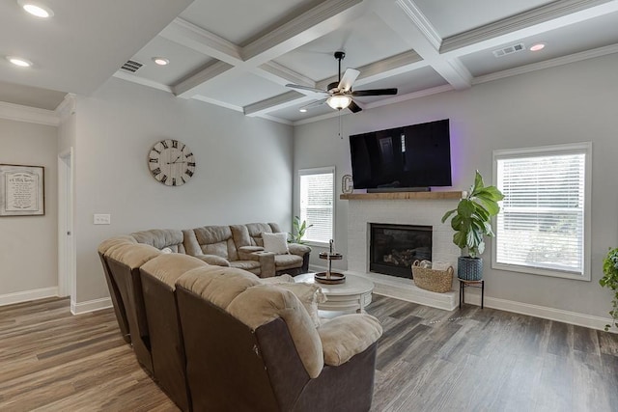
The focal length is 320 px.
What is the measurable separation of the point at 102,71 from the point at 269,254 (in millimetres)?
3117

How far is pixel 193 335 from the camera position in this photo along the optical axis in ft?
5.59

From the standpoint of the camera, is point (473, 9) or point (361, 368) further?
point (473, 9)

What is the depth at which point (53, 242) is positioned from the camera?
15.7 ft

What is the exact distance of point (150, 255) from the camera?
2316 millimetres

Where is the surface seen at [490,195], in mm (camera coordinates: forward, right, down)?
(4086, 2331, -137)

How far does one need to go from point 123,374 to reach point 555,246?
483 centimetres

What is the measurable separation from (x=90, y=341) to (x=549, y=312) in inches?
207

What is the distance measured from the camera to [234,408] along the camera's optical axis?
157 cm

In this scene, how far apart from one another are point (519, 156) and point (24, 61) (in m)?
5.53

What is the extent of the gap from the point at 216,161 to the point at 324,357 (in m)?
4.54

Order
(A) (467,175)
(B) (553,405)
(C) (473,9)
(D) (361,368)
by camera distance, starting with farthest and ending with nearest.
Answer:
1. (A) (467,175)
2. (C) (473,9)
3. (B) (553,405)
4. (D) (361,368)

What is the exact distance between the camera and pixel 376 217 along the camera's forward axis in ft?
17.6

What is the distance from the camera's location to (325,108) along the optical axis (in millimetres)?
5941

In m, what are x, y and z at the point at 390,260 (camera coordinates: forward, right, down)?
(5.34, 1.37, 0.93)

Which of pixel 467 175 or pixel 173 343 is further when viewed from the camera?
pixel 467 175

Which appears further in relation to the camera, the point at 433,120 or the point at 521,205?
the point at 433,120

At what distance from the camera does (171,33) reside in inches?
122

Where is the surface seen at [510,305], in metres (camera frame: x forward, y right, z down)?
(4.21, 2.67, 1.32)

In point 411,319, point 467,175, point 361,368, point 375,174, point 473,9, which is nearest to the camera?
point 361,368

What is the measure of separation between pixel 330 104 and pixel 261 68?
1.02m

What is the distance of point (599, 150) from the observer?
3.60 metres

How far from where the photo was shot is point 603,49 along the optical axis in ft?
11.7
